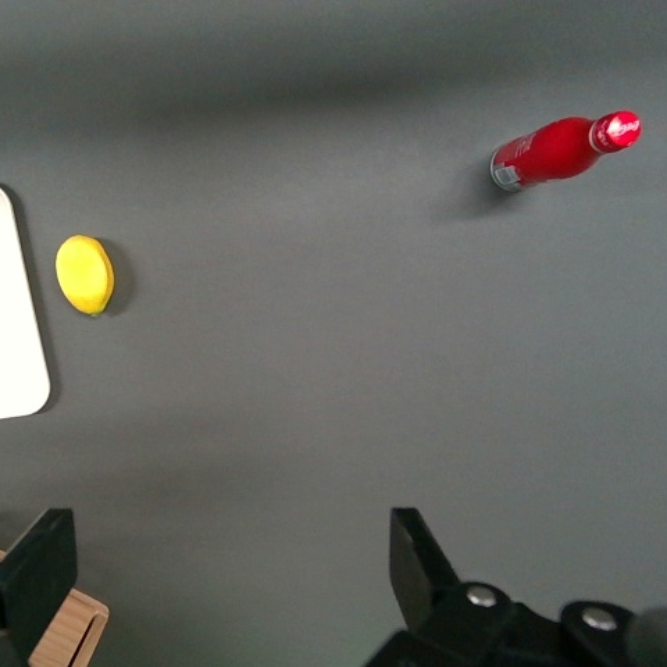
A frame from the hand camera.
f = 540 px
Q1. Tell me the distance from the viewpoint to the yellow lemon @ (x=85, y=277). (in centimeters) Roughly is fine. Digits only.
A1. 57

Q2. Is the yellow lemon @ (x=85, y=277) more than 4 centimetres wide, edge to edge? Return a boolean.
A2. true

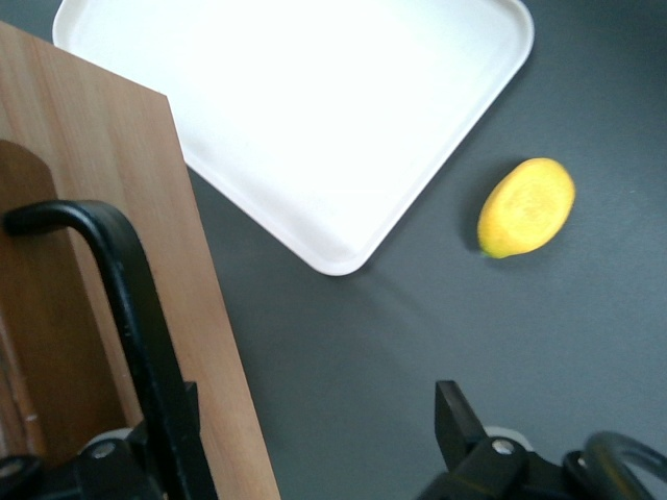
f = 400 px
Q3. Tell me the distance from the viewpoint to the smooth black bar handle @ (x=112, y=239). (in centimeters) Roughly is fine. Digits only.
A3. 11

